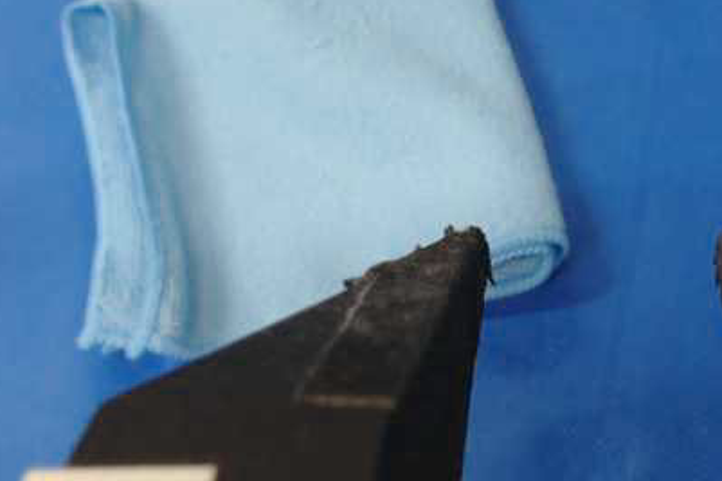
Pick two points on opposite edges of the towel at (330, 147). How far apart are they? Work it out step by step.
Physical size ≈ 14.2 cm
Opposite edges: (92, 181), (534, 119)
Size in the image = sqrt((534 - 92)^2 + (181 - 119)^2) = 446 px
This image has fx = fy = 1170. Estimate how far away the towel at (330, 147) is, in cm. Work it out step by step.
Distance from the camera = focal length * physical size / size in the image = 1170 * 14.2 / 446 = 37.3 cm
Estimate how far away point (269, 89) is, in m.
0.396
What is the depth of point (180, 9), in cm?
40.6
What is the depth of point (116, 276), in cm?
35.5
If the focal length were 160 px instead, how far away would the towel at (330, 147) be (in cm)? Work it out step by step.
Distance from the camera = focal length * physical size / size in the image = 160 * 14.2 / 446 = 5.1 cm
